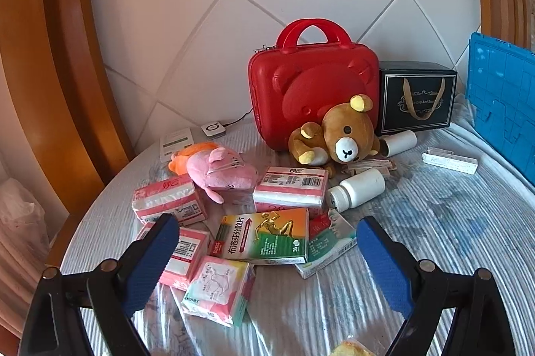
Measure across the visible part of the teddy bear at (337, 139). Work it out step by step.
Real span ≈ 9.9 cm
Opposite edges: (324, 115), (349, 162)
Span in the image = √((349 - 324)² + (162 - 115)²) = 53 px
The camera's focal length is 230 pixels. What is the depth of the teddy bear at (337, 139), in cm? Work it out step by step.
Depth = focal length × real span / span in the image = 230 × 9.9 / 53 = 43.0 cm
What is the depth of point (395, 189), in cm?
39.4
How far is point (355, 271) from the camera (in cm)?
27.6
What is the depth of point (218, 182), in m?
0.356
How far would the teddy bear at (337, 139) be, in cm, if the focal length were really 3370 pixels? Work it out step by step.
Depth = focal length × real span / span in the image = 3370 × 9.9 / 53 = 629.5 cm
